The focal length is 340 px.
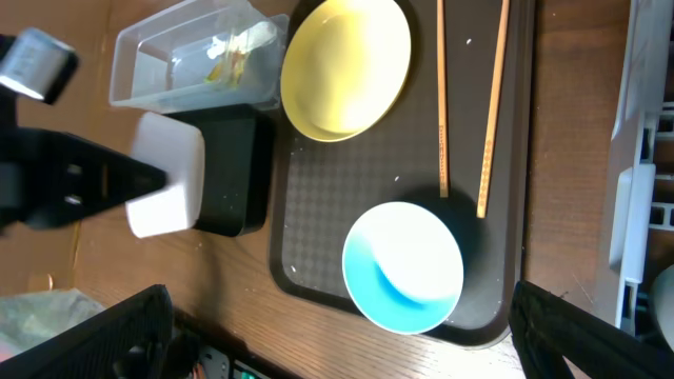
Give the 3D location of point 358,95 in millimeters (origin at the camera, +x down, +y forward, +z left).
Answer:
(-110, 407, -29)

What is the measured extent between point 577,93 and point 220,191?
1.552ft

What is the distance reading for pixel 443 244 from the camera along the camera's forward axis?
0.33 metres

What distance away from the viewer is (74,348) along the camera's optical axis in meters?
0.06

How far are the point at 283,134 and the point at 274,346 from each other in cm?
28.9

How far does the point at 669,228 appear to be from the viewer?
0.777 feet

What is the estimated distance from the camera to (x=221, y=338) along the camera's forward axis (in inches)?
20.47

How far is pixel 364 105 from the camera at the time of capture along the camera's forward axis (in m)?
0.40

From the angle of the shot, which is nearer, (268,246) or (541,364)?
(541,364)

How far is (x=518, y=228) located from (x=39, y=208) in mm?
367

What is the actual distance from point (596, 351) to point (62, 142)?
28.9 cm

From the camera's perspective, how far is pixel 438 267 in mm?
336

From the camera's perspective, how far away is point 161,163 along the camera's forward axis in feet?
0.92

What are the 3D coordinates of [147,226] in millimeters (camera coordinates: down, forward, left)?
(33, 292, 160)

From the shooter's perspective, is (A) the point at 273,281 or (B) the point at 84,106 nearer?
(A) the point at 273,281

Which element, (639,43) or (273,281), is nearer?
(639,43)

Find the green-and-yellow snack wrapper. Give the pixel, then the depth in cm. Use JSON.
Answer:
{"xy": [230, 61], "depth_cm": 41.6}

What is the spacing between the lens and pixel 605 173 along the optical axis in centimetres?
27.2
